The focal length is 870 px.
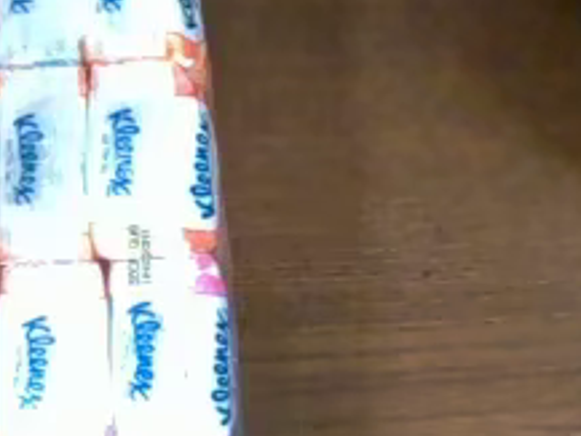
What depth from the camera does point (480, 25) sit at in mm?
304

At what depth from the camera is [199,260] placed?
0.746ft

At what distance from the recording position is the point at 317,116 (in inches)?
11.83

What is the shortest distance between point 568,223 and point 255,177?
10.4 cm

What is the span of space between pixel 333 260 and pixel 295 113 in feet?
0.17

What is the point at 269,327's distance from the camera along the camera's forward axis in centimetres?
28.8

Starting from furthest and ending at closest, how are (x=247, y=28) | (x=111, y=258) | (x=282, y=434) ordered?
(x=247, y=28), (x=282, y=434), (x=111, y=258)

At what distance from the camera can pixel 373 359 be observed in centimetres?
28.4

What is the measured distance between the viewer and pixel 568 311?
28.4cm

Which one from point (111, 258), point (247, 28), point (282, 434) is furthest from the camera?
point (247, 28)

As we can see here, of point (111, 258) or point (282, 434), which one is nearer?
point (111, 258)

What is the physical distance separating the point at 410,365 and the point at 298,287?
0.04 m

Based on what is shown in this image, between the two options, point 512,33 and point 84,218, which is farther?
point 512,33

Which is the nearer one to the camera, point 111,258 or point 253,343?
point 111,258

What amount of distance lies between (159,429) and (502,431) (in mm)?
116

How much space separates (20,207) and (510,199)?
15.8cm

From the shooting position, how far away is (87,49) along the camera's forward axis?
23.1cm

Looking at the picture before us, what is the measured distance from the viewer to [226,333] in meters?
0.23

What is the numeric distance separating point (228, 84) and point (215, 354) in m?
0.11

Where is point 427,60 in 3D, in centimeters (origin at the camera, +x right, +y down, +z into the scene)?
(4.7, -5.5, 30.3)

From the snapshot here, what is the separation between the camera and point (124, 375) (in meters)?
0.22

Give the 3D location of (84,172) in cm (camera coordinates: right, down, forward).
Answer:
(-5.4, -1.2, 22.5)

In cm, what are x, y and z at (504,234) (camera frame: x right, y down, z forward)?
(6.9, 0.5, 29.0)
